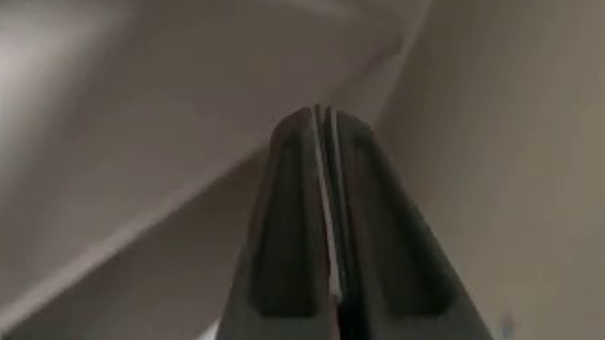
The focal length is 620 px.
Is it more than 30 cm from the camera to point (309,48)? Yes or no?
Yes
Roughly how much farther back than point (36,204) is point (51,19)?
9.9 cm
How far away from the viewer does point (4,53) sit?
39.6 cm
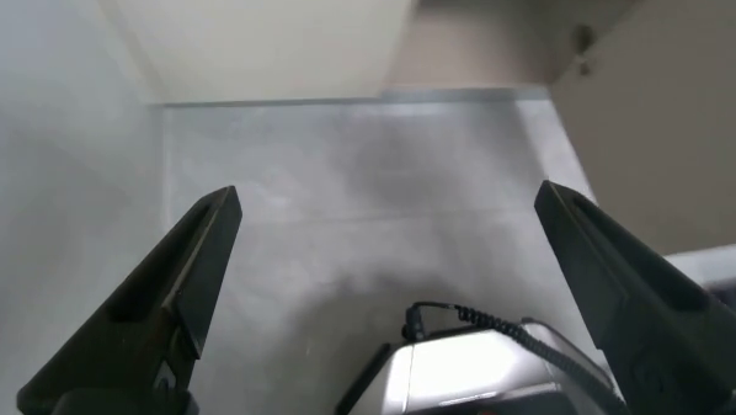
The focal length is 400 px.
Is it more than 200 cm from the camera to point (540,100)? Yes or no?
No
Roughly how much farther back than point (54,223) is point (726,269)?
61.2 cm
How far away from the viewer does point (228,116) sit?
81.0 cm
